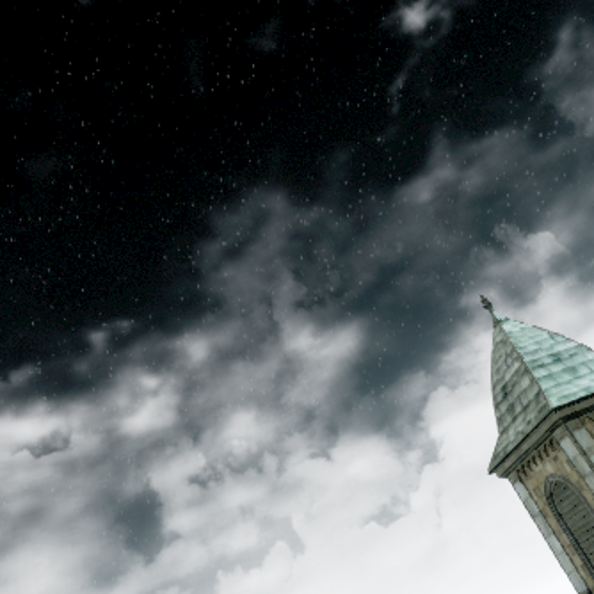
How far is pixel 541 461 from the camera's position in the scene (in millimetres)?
23011

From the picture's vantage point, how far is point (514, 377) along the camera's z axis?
24.6 meters

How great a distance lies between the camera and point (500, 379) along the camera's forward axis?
84.5ft

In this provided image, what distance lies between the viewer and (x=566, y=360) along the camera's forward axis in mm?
24037

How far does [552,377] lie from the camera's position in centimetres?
2319

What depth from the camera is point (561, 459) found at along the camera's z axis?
2215 cm

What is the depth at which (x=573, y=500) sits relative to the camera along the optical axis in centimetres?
2223
